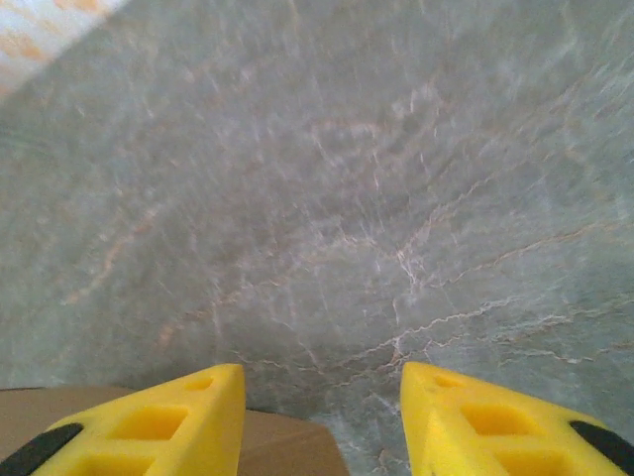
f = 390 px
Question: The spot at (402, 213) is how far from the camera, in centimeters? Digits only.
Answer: 20

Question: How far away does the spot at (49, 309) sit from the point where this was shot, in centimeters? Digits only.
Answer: 43

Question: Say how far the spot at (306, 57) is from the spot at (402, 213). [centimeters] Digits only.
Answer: 13

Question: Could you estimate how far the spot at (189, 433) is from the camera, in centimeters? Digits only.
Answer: 6

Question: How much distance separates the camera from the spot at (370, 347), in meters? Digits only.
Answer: 0.21

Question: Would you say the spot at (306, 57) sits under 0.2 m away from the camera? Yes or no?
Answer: no

